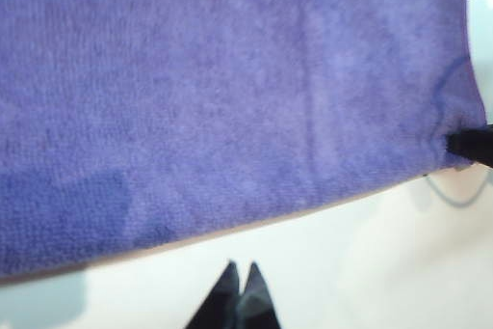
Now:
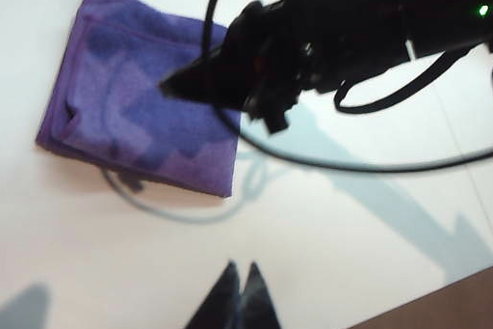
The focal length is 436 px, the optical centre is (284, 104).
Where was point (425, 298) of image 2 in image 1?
out of view
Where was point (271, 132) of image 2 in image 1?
moved
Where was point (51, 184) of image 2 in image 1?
out of view
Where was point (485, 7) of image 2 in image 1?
moved
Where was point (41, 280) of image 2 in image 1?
out of view
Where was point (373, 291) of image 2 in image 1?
out of view
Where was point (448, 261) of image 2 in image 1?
out of view
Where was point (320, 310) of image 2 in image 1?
out of view
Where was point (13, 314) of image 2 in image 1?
out of view
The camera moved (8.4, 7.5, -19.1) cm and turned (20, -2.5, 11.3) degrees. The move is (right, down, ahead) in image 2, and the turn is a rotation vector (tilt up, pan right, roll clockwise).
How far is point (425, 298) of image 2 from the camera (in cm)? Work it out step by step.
Same point in image 1: out of view, so can't triangulate
Depth ≈ 45.5 cm
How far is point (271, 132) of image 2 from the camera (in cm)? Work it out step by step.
Same point in image 1: it moved, so can't triangulate
Depth ≈ 18.9 cm
